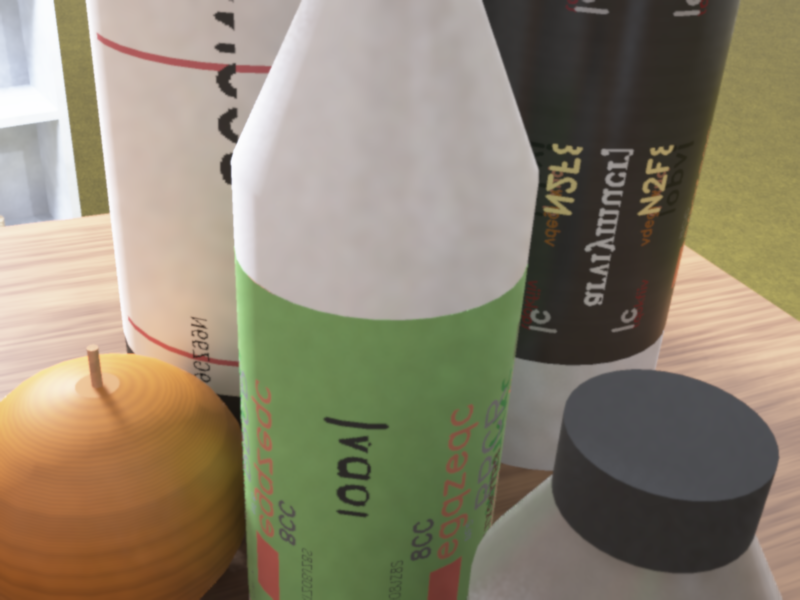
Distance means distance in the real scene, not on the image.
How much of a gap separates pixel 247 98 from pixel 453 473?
0.10m

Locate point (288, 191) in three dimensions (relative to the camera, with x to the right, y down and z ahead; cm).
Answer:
(-1.9, -1.8, 15.6)

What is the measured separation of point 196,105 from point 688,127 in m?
0.13

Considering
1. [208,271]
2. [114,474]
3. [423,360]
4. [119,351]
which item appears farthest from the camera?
[119,351]

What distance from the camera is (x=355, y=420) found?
0.17 meters

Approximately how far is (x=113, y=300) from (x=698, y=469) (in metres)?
0.29

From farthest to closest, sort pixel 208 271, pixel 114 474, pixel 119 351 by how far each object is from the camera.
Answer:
1. pixel 119 351
2. pixel 208 271
3. pixel 114 474

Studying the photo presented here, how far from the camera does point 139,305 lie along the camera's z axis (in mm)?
252

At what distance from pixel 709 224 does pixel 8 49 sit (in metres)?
1.45

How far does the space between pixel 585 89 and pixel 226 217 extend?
3.70 inches

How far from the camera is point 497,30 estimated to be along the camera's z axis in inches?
9.32

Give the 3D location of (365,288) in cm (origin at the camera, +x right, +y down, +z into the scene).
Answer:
(-0.6, -0.2, 15.8)

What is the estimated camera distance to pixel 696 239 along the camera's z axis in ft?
6.40

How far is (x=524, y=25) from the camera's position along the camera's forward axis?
0.23 m

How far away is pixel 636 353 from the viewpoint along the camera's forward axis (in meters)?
0.28

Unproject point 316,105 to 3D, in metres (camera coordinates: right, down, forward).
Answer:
(-0.014, -0.032, 0.153)

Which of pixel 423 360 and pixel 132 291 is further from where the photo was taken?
pixel 132 291

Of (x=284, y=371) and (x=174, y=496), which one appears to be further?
(x=174, y=496)

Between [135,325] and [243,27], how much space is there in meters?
0.10

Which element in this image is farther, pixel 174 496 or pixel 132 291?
pixel 132 291

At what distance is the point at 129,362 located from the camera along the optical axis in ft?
0.74

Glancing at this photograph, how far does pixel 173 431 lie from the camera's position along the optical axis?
209 mm

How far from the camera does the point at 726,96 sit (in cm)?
284.0
